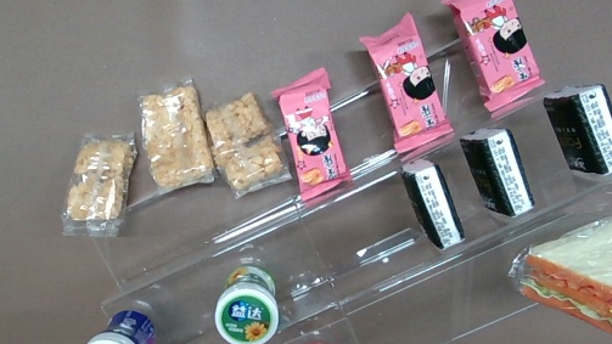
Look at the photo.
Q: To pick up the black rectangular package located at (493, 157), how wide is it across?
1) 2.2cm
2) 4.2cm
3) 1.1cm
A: 2) 4.2cm
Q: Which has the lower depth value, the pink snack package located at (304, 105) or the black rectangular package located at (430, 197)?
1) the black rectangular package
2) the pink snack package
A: 1) the black rectangular package
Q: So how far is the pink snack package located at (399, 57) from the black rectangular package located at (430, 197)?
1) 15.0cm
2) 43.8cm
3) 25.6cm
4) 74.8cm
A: 1) 15.0cm
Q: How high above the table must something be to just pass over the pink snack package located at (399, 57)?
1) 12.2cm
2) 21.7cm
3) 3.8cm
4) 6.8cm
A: 4) 6.8cm
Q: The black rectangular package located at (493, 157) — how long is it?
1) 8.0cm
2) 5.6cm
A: 1) 8.0cm
